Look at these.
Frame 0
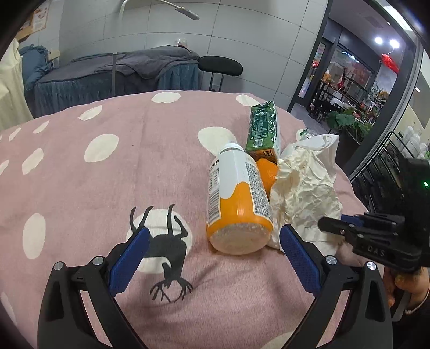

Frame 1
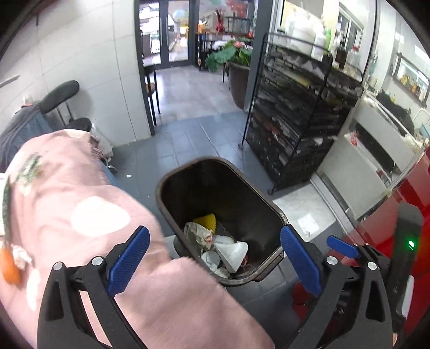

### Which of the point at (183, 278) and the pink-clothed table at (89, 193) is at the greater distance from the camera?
the pink-clothed table at (89, 193)

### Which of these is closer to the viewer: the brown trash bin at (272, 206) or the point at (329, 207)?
the brown trash bin at (272, 206)

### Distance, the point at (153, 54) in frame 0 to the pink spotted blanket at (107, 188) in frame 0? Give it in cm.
around 77.0 cm

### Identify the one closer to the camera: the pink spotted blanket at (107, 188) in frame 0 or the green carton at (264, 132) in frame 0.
the pink spotted blanket

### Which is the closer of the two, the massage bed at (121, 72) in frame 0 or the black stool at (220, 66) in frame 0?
the massage bed

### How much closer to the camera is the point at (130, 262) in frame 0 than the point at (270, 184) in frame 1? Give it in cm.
96.5 cm

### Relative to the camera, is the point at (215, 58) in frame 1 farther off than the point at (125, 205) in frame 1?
yes

